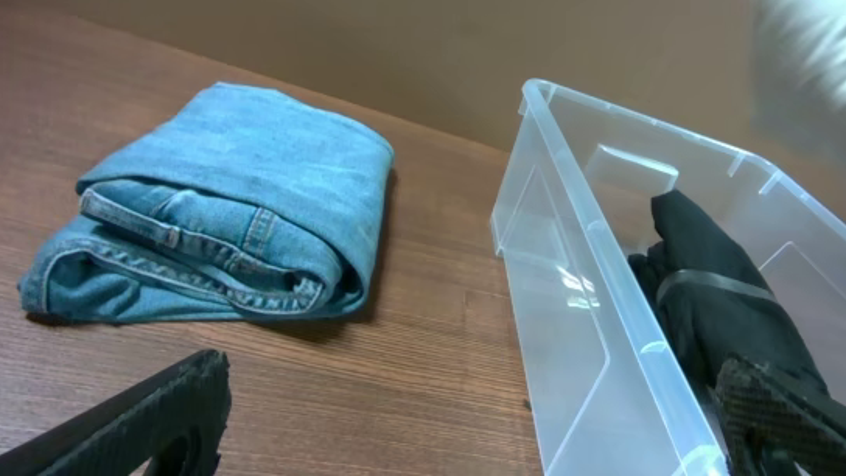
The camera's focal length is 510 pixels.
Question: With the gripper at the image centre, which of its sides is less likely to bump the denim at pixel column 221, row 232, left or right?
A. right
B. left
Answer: A

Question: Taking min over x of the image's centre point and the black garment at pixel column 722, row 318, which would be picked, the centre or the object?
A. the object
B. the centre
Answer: B

